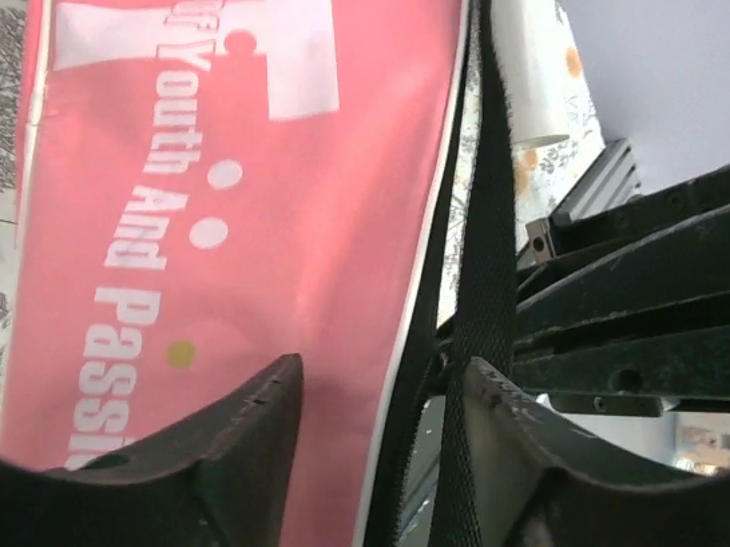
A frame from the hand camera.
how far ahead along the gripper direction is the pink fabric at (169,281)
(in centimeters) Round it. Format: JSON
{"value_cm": 4}
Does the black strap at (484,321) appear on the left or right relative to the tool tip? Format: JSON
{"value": "right"}
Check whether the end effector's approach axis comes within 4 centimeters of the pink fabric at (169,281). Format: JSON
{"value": false}
